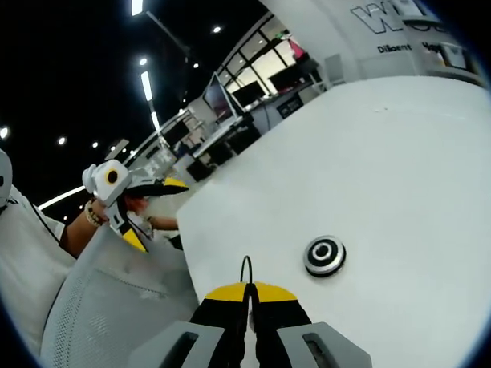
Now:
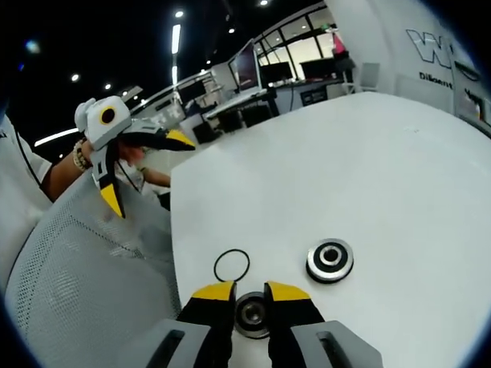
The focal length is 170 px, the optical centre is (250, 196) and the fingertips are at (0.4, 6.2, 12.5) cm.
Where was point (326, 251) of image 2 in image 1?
[318, 248]
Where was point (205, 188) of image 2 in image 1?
[211, 221]
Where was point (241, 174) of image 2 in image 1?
[239, 200]
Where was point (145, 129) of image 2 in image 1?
[144, 182]
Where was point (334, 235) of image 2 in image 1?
[323, 232]
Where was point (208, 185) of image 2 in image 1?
[213, 217]
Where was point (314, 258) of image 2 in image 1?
[308, 256]
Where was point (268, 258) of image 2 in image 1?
[271, 263]
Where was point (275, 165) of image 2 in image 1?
[266, 184]
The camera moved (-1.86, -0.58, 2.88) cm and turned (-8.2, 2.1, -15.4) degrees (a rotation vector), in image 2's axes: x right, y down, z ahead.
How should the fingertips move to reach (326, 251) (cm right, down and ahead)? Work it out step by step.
Match in image 1: (318, 248)
Lens distortion: too large to triangulate
Depth by eye ≈ 13.3 cm
Right of the camera ≈ 6.7 cm
Down from the camera ≈ 4.8 cm
From the fingertips = (right, down, depth) - fingertips = (6.7, 4.8, 13.3) - (0.4, 6.2, 12.5) = (6.3, -1.4, 0.8) cm
Between the fingers? no
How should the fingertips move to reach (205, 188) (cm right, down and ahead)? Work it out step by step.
Match in image 1: (211, 221)
Lens distortion: small
Corrected for the turn = (211, 221) rotated by (8.2, -2.1, 15.4) degrees = (203, 185)
Parallax in y = 185 - 188 = -3 px, too small to triangulate
Depth by eye ≈ 33.3 cm
Right of the camera ≈ -9.1 cm
Down from the camera ≈ -1.6 cm
From the fingertips = (right, down, depth) - fingertips = (-9.1, -1.6, 33.3) - (0.4, 6.2, 12.5) = (-9.5, -7.8, 20.8) cm
Between the fingers? no
